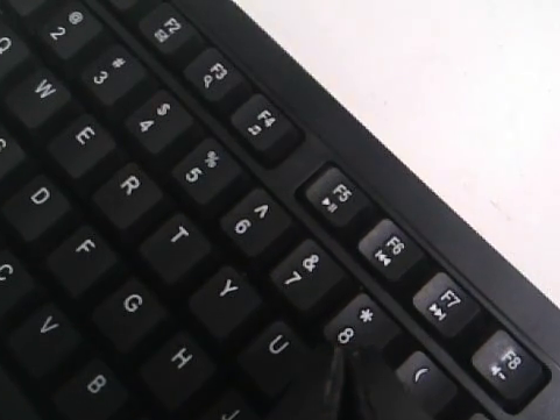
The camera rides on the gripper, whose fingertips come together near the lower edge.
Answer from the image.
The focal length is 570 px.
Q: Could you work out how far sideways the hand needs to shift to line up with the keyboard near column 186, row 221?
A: Left: 1.6 inches
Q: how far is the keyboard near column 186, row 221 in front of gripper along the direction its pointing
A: 1.6 inches
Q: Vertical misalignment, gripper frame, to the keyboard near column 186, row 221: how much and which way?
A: Up: 1.2 inches
